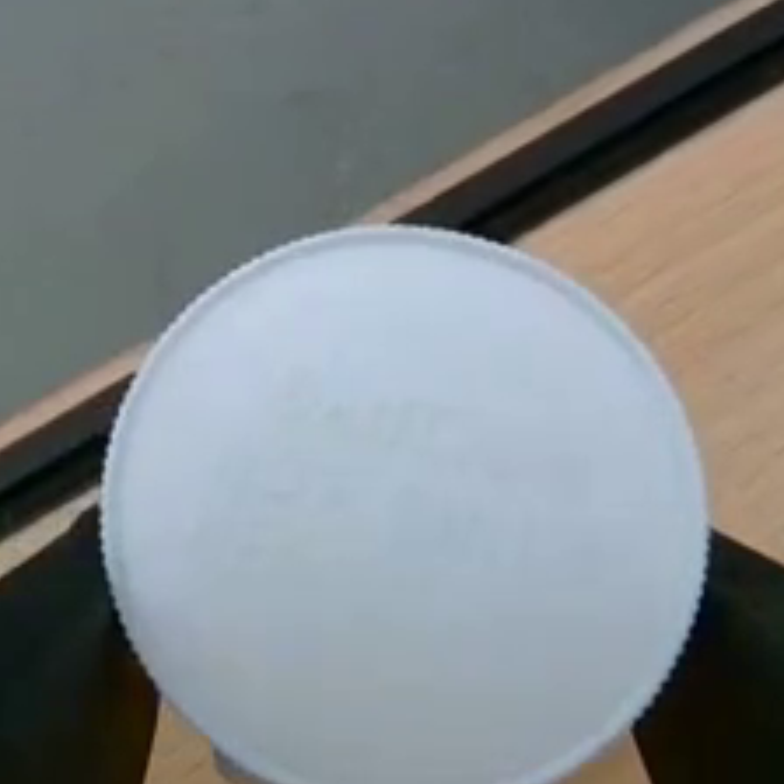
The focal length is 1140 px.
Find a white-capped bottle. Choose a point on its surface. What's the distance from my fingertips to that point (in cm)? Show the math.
Where the fingertips would meet: at (381, 566), depth ≈ 11.0 cm
White-capped bottle: at (407, 516), depth ≈ 8.1 cm
Ahead = object depth − fingertip depth = 8.1 − 11.0 = -2.9 cm
Right of the fingertips ≈ -0.1 cm
Down from the fingertips ≈ -0.8 cm
Total distance = √(ahead² + right² + down²) = √((-2.9)² + (-0.1)² + (-0.8)²) = 3.0 cm
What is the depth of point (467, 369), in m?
0.08
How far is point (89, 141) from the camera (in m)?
1.21
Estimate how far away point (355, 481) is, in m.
0.08
